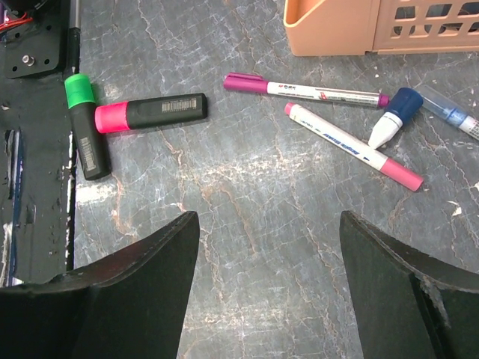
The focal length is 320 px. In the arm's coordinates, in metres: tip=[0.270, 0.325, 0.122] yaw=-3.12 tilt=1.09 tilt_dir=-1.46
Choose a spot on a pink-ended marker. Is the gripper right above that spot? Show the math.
Pink-ended marker: pixel (299, 114)
Where the gripper would land: (295, 229)
Gap right in the picture ≈ 0.005 m
Gap up in the picture ≈ 0.093 m
Picture right, in the arm's axes = (cos(yaw), sin(yaw)) = (cos(-3.12), sin(-3.12)) = (-1.000, -0.022)
Picture up, in the arm's axes = (-sin(yaw), cos(yaw)) = (0.022, -1.000)
Move = gap right * picture right + gap up * picture up = 0.005 * (-1.000, -0.022) + 0.093 * (0.022, -1.000) = (-0.003, -0.093) m
Target = tip + move = (0.270, 0.325) + (-0.003, -0.093) = (0.267, 0.232) m
Distance to move = sqrt((-0.003)^2 + (-0.093)^2) = 0.093 m
Lined up (within 0.02 m)? 0.093 >= 0.02, so no
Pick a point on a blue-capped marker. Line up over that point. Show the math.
Blue-capped marker: pixel (407, 101)
Where the gripper would land: (295, 229)
Gap right in the picture ≈ 0.088 m
Gap up in the picture ≈ 0.093 m
Picture right, in the arm's axes = (cos(yaw), sin(yaw)) = (cos(-3.12), sin(-3.12)) = (-1.000, -0.022)
Picture up, in the arm's axes = (-sin(yaw), cos(yaw)) = (0.022, -1.000)
Move = gap right * picture right + gap up * picture up = 0.088 * (-1.000, -0.022) + 0.093 * (0.022, -1.000) = (-0.086, -0.095) m
Target = tip + move = (0.270, 0.325) + (-0.086, -0.095) = (0.184, 0.230) m
Distance to move = sqrt((-0.086)^2 + (-0.095)^2) = 0.128 m
Lined up to begin with (within 0.02 m)? 0.128 >= 0.02, so no
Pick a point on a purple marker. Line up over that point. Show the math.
Purple marker: pixel (246, 82)
Where the gripper would land: (295, 229)
Gap right in the picture ≈ -0.040 m
Gap up in the picture ≈ 0.126 m
Picture right, in the arm's axes = (cos(yaw), sin(yaw)) = (cos(-3.12), sin(-3.12)) = (-1.000, -0.022)
Picture up, in the arm's axes = (-sin(yaw), cos(yaw)) = (0.022, -1.000)
Move = gap right * picture right + gap up * picture up = -0.040 * (-1.000, -0.022) + 0.126 * (0.022, -1.000) = (0.043, -0.125) m
Target = tip + move = (0.270, 0.325) + (0.043, -0.125) = (0.313, 0.200) m
Distance to move = sqrt(0.043^2 + (-0.125)^2) = 0.132 m
Lined up to begin with (within 0.02 m)? 0.132 >= 0.02, so no
